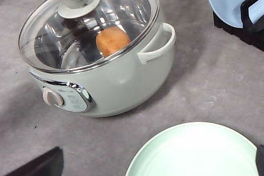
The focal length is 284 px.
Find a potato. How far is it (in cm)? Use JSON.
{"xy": [112, 40], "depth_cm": 47.6}
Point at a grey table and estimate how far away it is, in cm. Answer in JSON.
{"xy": [217, 88], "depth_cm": 49.0}
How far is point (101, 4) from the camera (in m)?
0.542
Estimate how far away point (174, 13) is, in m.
0.646
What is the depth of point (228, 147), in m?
0.406
